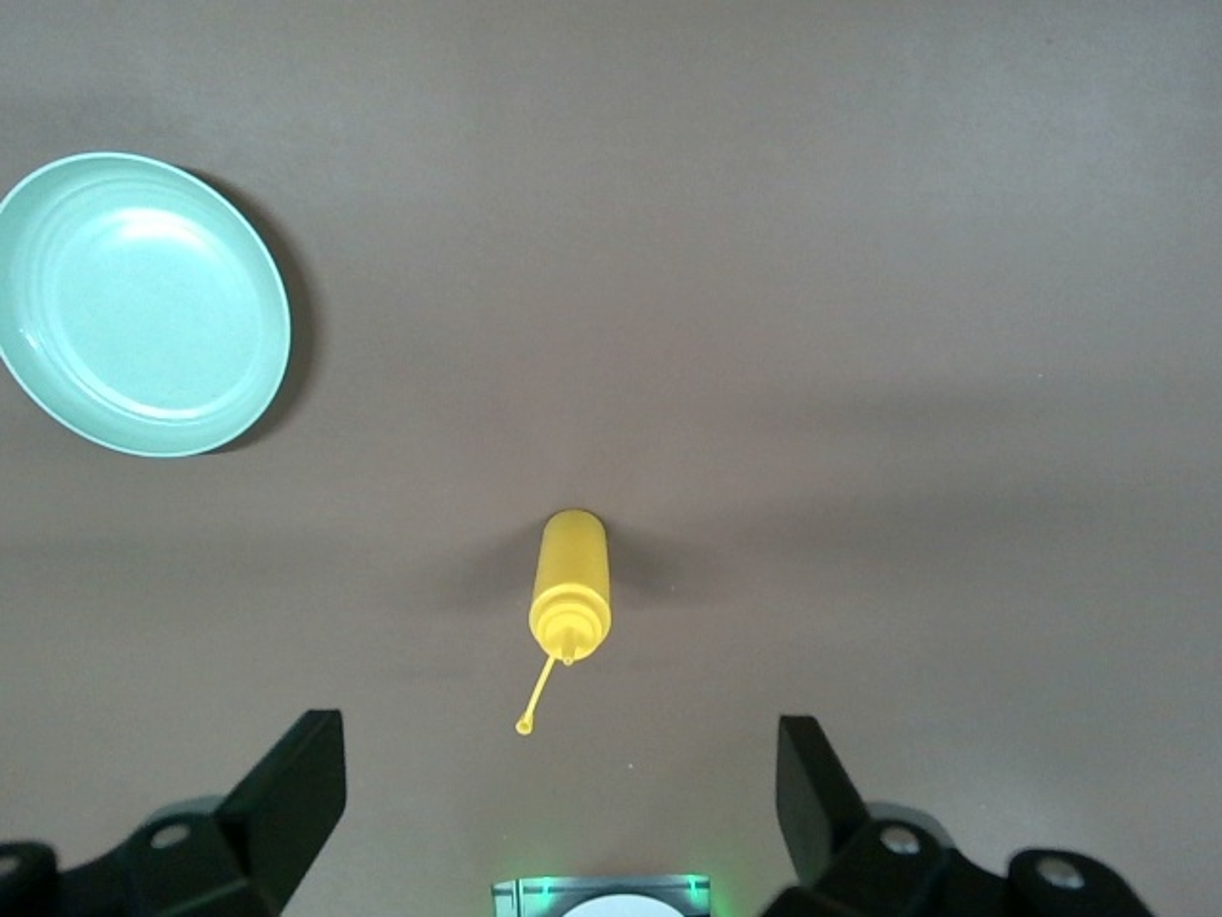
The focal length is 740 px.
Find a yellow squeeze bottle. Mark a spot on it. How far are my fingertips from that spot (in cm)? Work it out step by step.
Where the fingertips would meet: at (566, 730), depth ≈ 16.4 cm
Yellow squeeze bottle: at (568, 583), depth ≈ 43.1 cm
Forward = object depth - fingertip depth = 43.1 - 16.4 = 26.7 cm
Right of the fingertips ≈ -1.7 cm
Down from the fingertips ≈ 1.1 cm
Distance = √(forward² + right² + down²) = √(26.7² + (-1.7)² + 1.1²) = 26.8 cm
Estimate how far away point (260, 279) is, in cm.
49.4
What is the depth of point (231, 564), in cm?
56.8
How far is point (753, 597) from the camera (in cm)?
58.4
